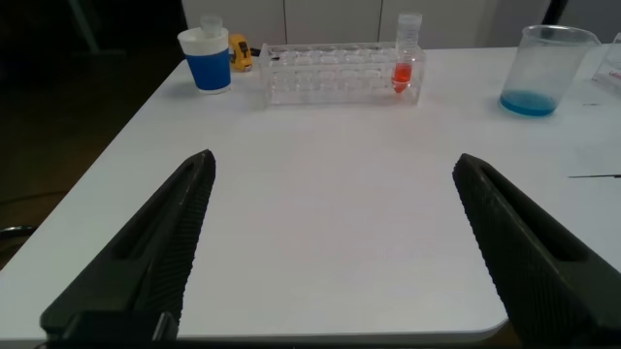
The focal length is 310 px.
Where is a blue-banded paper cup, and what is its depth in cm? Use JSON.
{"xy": [206, 49], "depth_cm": 47.5}
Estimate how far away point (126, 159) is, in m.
0.389
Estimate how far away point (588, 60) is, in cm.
58.0
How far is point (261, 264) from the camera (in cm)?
26.3
